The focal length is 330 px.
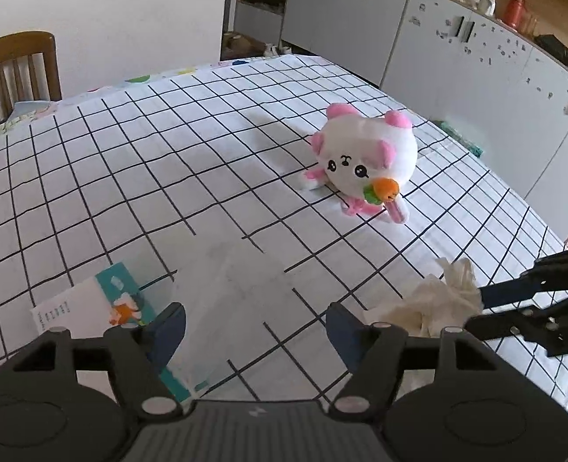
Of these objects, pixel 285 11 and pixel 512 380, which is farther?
pixel 285 11

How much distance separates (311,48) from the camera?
2297 millimetres

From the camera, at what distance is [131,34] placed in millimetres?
935

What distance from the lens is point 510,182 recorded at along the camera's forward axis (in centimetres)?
167.2

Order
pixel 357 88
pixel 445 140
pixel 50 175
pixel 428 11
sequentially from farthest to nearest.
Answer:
pixel 428 11 > pixel 357 88 > pixel 445 140 > pixel 50 175

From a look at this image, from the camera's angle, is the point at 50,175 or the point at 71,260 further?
the point at 50,175

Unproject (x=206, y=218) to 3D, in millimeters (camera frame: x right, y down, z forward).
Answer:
(-71, -11, 294)

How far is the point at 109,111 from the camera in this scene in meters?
0.38

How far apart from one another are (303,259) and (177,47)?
120.5 centimetres

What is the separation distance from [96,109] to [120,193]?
0.620 feet

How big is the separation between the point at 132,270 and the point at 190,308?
59 mm

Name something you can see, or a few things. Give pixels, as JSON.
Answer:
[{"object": "clear plastic bag", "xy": [229, 285]}]

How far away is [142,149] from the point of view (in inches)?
13.48

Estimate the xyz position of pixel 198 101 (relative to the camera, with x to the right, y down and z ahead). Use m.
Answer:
(-0.119, -0.185, 0.431)

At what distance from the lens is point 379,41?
1879 mm

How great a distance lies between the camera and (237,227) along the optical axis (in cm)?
29.5

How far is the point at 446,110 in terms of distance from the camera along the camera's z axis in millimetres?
1797

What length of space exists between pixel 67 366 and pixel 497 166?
2.19m
